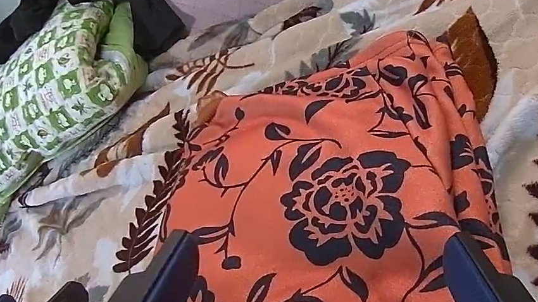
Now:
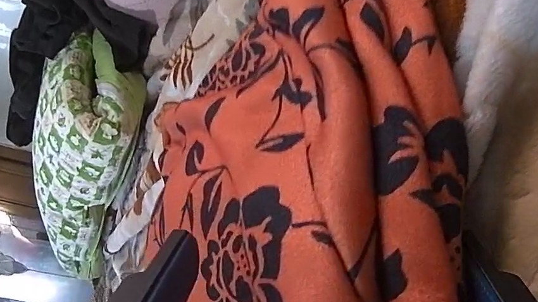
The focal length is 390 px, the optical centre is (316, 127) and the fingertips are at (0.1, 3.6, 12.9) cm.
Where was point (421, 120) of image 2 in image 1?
[471, 145]
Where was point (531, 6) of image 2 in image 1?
[528, 117]
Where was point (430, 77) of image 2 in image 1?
[475, 129]
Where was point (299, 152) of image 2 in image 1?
[405, 140]
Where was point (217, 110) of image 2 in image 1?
[324, 105]
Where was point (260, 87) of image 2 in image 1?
[366, 103]
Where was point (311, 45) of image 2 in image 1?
[421, 92]
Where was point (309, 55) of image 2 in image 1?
[417, 97]
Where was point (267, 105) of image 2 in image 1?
[372, 114]
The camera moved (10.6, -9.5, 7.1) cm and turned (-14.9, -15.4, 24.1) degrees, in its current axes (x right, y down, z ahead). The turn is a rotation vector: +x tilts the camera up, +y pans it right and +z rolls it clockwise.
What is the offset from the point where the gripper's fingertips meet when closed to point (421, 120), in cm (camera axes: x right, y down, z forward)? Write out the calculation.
Same point in image 1: (471, 145)
Lens distortion: small
Corrected for the turn = (471, 145) rotated by (14.9, 15.4, -24.1) degrees = (588, -66)
Shift in y = -66 − 120 = -186 px
Pixels from centre = -66 − 127 = -193 px
Depth = (focal length × move down − pixels from centre × move ahead) / shift = (390 × (-9.5) − (-193) × 7.1) / (-186) = (-3705 − (-1370.3)) / (-186) = -2334.7 / (-186) = 12.6 cm
Right of the camera = (x − centre x) × depth / focal length = (421 − 316) × 12.6 / 390 = 3.4 cm
Down from the camera = (y − centre y) × depth / focal length = (120 − 127) × 12.6 / 390 = -0.2 cm
From the fingertips = (right, down, depth) − fingertips = (3.4, -0.2, 12.6) − (0.1, 3.6, 12.9) = (3.3, -3.8, -0.3) cm
Is that point where the fingertips would close? no
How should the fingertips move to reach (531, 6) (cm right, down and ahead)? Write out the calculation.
Same point in image 1: (528, 117)
Lens distortion: too large to triangulate
Estimated depth ≈ 11.2 cm
Right of the camera ≈ 7.2 cm
Down from the camera ≈ -4.1 cm
From the fingertips = (right, down, depth) − fingertips = (7.2, -4.1, 11.2) − (0.1, 3.6, 12.9) = (7.1, -7.7, -1.7) cm
Is that point where the fingertips would close? no
